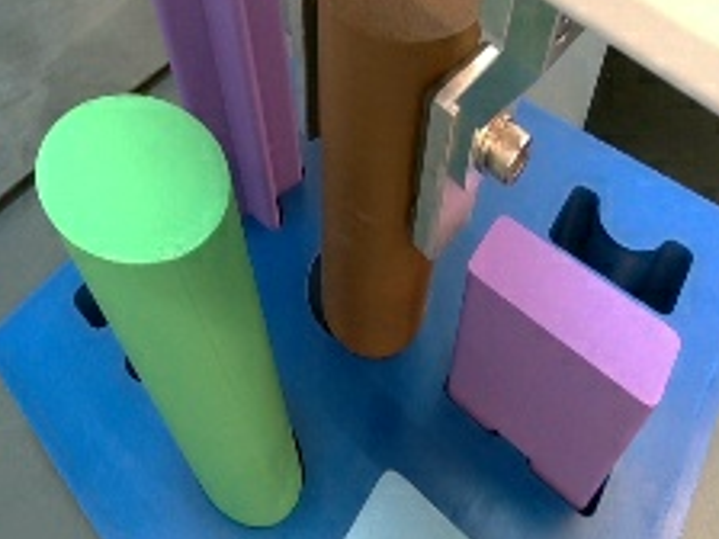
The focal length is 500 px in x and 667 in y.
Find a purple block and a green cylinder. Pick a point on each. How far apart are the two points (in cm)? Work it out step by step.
Purple block: pixel (550, 357), depth ≈ 13.3 cm
Green cylinder: pixel (139, 194), depth ≈ 8.8 cm
Offset in the image plane ≈ 9.5 cm
Depth offset = 13.3 − 8.8 = 4.5 cm
Distance = √(offset in the image plane² + depth offset²) = √(9.5² + 4.5²) = 10.5 cm
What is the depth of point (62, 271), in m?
0.214
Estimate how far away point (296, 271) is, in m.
0.207
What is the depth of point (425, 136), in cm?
12.2
